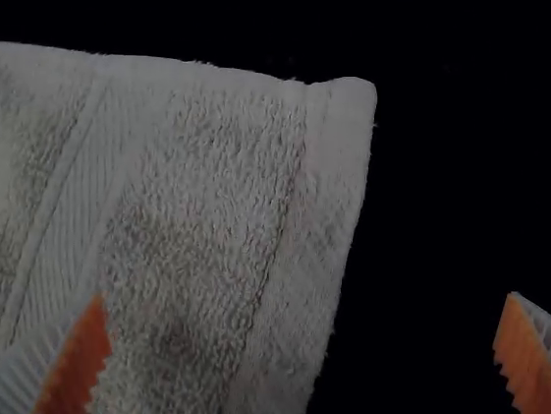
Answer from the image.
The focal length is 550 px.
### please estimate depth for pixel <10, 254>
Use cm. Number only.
15.5

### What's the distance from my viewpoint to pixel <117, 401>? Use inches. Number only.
5.3

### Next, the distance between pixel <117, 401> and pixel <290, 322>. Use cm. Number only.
5.4

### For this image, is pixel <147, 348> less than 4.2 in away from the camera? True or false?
False.

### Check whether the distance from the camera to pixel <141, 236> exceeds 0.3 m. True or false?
False.

